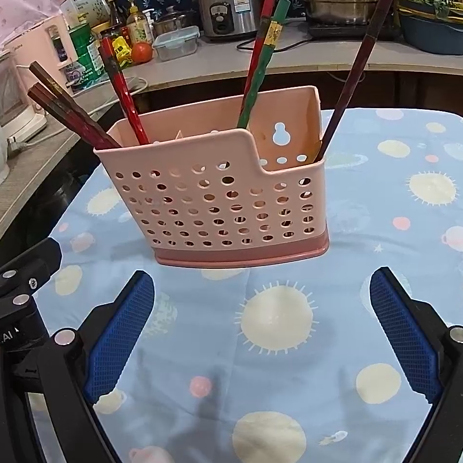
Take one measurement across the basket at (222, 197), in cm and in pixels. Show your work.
True span: about 16.0 cm
Edges: (203, 101), (227, 267)
Span in the image = sqrt((227 - 203)^2 + (267 - 101)^2) = 168 px
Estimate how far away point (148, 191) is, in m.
0.24
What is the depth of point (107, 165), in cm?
22.6
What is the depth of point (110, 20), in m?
0.94
